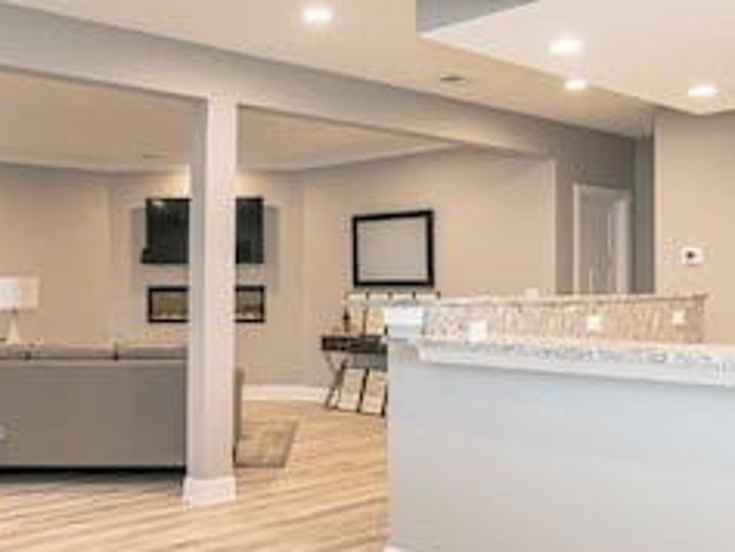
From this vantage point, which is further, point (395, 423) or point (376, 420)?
point (376, 420)

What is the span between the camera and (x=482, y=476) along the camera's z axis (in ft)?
12.1

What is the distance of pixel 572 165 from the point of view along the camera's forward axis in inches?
324

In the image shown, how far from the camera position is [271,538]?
4565 millimetres

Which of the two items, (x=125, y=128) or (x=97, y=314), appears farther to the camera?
(x=97, y=314)

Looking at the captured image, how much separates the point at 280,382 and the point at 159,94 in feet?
17.3

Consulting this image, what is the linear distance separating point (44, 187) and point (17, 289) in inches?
102

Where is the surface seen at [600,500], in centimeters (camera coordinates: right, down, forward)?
(79, 77, 331)

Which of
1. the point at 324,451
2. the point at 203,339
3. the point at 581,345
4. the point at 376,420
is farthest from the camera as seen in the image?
the point at 376,420

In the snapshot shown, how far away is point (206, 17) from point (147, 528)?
254 centimetres

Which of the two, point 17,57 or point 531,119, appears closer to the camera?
point 17,57

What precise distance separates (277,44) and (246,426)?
12.1 feet

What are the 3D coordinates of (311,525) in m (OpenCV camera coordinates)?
(-0.29, 1.26, 4.81)

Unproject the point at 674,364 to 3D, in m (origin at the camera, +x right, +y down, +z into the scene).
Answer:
(0.96, 0.28, 3.07)

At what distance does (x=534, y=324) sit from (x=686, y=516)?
1388 mm

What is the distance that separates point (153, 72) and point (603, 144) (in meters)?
4.85

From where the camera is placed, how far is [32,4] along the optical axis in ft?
14.4

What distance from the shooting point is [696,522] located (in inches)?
121

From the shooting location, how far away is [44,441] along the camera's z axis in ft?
18.9

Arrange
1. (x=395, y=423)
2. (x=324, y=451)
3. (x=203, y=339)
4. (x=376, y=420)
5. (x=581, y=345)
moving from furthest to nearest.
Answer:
(x=376, y=420) > (x=324, y=451) > (x=203, y=339) > (x=395, y=423) > (x=581, y=345)

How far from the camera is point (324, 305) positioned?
984 centimetres

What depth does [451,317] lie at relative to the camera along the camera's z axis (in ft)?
12.8

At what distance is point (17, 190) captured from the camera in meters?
9.18
